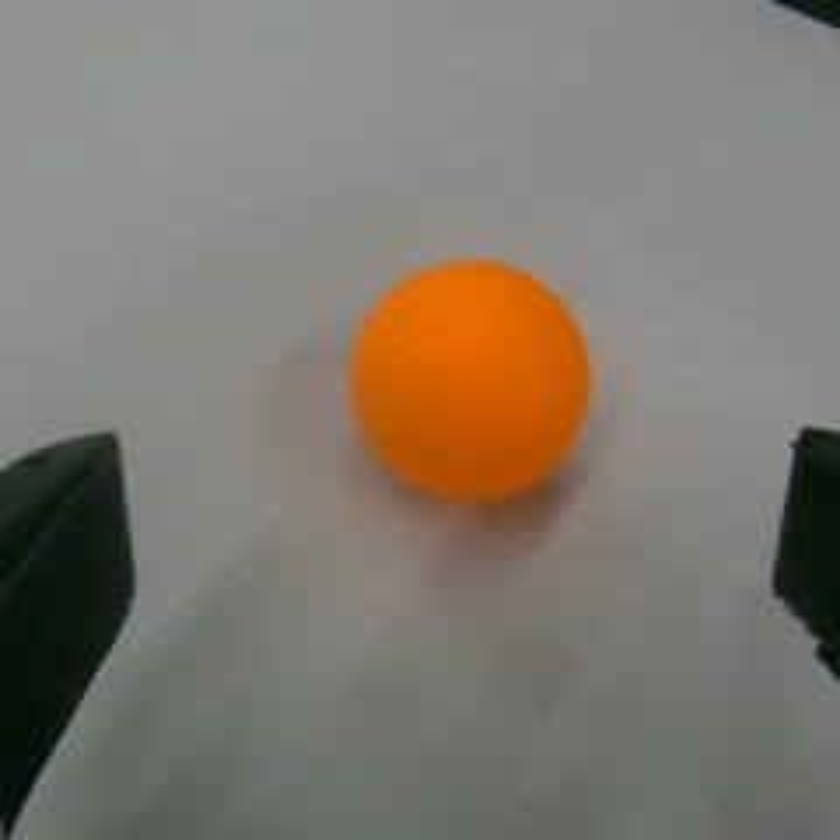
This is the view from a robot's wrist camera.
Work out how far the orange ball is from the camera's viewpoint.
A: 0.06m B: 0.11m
B: 0.11m
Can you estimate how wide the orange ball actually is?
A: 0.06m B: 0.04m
B: 0.04m
